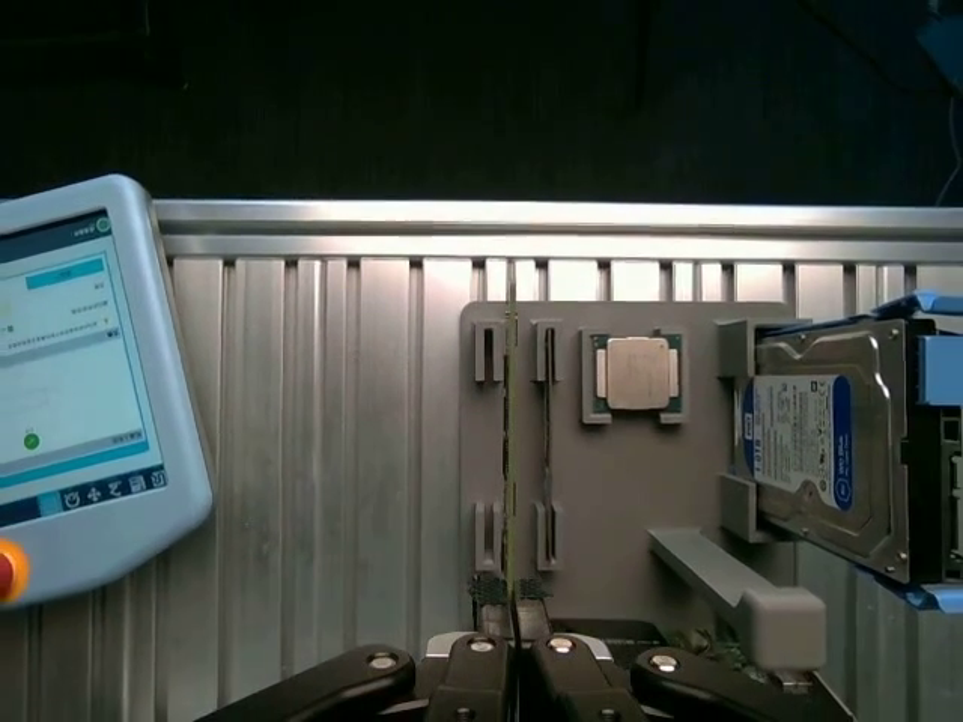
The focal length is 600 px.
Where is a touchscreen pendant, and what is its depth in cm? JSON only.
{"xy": [77, 378], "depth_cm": 33.7}
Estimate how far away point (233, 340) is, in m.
0.374
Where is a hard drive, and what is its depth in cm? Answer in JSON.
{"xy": [820, 444], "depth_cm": 27.1}
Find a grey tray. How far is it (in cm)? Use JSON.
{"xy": [604, 497], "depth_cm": 36.4}
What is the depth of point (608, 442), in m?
0.365
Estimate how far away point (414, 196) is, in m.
1.216
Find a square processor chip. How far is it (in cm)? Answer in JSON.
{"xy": [635, 372], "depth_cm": 35.3}
